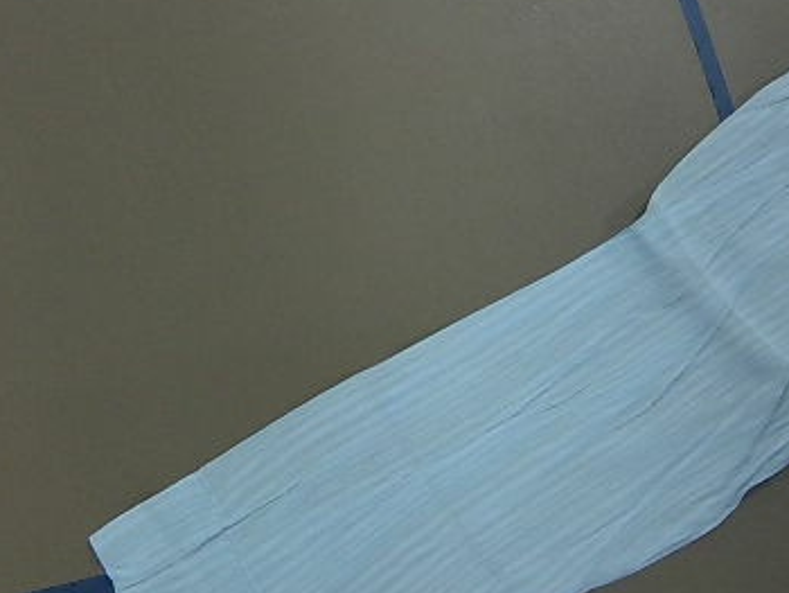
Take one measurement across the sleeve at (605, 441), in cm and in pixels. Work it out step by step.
True size ≈ 13.3 cm
Edges: (505, 297), (679, 547)
Size in pixels = sqrt((679 - 505)^2 + (547 - 297)^2) = 305 px
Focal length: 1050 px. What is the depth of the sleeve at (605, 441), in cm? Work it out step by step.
Depth = focal length * true size / size in pixels = 1050 * 13.3 / 305 = 45.8 cm
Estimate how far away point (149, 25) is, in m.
0.48
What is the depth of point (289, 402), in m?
0.44
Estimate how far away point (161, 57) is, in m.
0.48
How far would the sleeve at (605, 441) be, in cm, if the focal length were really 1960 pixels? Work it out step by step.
Depth = focal length * true size / size in pixels = 1960 * 13.3 / 305 = 85.5 cm
